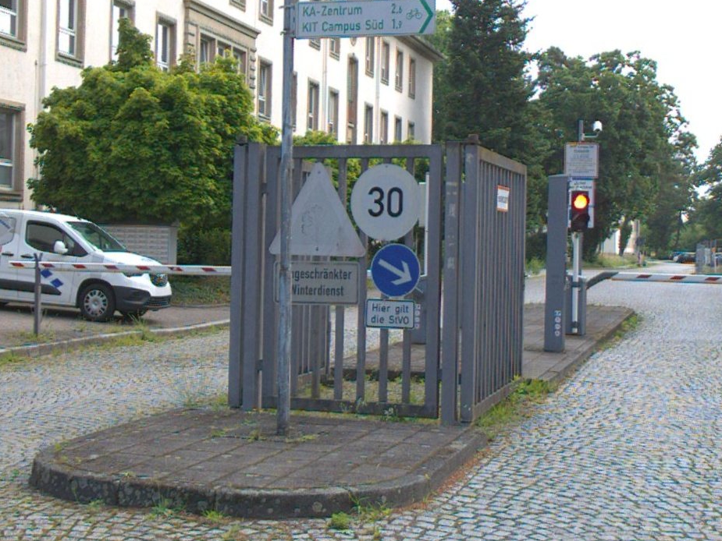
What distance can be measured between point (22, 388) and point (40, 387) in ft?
0.59

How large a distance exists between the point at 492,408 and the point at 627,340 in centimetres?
993

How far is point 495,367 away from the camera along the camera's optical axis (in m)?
10.9

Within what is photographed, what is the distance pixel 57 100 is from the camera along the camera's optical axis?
1091 inches

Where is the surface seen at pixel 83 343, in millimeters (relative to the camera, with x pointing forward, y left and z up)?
(18725, 4161, -1037)

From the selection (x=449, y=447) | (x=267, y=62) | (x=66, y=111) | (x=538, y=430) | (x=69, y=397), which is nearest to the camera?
(x=449, y=447)

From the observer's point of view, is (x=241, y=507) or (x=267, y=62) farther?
(x=267, y=62)

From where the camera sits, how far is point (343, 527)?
6675mm

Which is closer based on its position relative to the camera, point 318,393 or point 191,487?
point 191,487

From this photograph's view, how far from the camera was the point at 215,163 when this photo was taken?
27241mm

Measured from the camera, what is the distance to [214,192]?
2695 centimetres

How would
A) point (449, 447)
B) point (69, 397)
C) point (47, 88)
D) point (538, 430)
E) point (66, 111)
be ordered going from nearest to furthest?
1. point (449, 447)
2. point (538, 430)
3. point (69, 397)
4. point (66, 111)
5. point (47, 88)

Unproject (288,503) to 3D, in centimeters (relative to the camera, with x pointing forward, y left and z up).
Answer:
(676, 39, -119)

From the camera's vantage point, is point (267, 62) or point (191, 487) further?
point (267, 62)

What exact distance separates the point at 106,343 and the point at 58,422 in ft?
30.0

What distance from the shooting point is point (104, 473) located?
23.6 feet

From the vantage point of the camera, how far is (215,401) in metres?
11.6

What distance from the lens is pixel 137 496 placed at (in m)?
6.95

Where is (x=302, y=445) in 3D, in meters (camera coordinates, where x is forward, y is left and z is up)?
(8.38, 0.39, -1.11)

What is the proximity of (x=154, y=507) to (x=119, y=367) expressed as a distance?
28.9 feet

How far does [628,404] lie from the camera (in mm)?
12067

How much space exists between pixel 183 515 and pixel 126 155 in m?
19.6

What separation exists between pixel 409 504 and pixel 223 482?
1.06 metres
